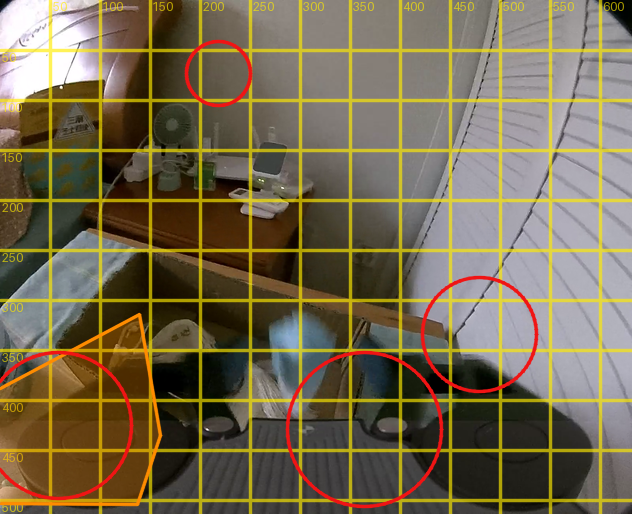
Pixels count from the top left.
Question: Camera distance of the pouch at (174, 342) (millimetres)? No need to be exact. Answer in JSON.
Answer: {"result_mm": 224}

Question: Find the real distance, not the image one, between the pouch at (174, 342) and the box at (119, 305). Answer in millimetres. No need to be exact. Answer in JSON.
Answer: {"result_mm": 67}

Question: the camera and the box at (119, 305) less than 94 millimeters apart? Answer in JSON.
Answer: {"result": false}

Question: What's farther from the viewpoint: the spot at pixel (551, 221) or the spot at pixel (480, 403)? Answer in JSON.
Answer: {"result": "spot at pixel (551, 221)"}

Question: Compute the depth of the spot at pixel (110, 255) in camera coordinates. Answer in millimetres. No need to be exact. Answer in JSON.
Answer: {"result_mm": 341}

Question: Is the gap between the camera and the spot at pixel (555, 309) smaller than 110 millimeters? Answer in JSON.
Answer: {"result": false}

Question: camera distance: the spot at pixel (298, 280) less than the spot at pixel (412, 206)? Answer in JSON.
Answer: {"result": false}

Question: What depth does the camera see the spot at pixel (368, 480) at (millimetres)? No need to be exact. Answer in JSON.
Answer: {"result_mm": 38}

